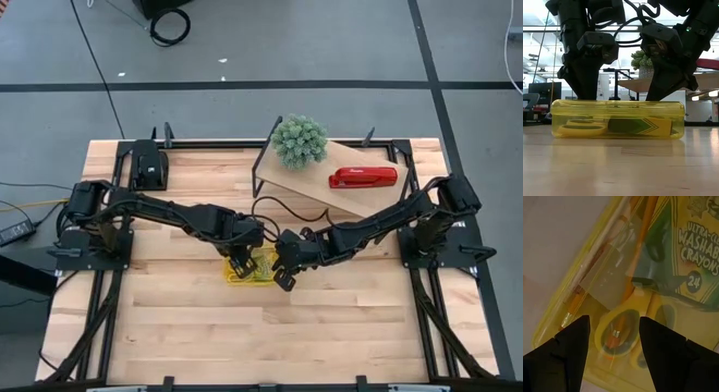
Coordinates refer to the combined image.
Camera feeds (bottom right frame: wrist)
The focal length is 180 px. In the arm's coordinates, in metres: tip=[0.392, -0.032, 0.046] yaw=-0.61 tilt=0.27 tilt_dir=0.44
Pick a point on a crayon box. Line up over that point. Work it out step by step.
Crayon box: pixel (697, 256)
Where the gripper would land: (603, 309)
Gap right in the picture ≈ 0.069 m
Gap up in the picture ≈ 0.047 m
Picture right, in the arm's axes = (cos(yaw), sin(yaw)) = (cos(-0.61), sin(-0.61)) = (0.820, -0.573)
Picture up, in the arm's axes = (-sin(yaw), cos(yaw)) = (0.573, 0.820)
Move = gap right × picture right + gap up × picture up = 0.069 × (0.820, -0.573) + 0.047 × (0.573, 0.820) = (0.084, -0.001) m
Goal = tip + move = (0.392, -0.032) + (0.084, -0.001) = (0.476, -0.033) m
Length of the move = √(0.084² + (-0.001)²) = 0.084 m
Lined up already (within 0.02 m)? 0.084 ≥ 0.02, so no
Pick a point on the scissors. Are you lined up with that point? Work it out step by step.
Scissors: pixel (624, 324)
Where the gripper would land: (603, 309)
Gap right in the picture ≈ 0.020 m
Gap up in the picture ≈ -0.014 m
Picture right, in the arm's axes = (cos(yaw), sin(yaw)) = (cos(-0.61), sin(-0.61)) = (0.820, -0.573)
Picture up, in the arm's axes = (-sin(yaw), cos(yaw)) = (0.573, 0.820)
Move = gap right × picture right + gap up × picture up = 0.020 × (0.820, -0.573) + (-0.014) × (0.573, 0.820) = (0.008, -0.023) m
Goal = tip + move = (0.392, -0.032) + (0.008, -0.023) = (0.400, -0.055) m
Length of the move = √(0.008² + (-0.023)²) = 0.024 m
Lined up (within 0.02 m)? 0.024 ≥ 0.02, so no
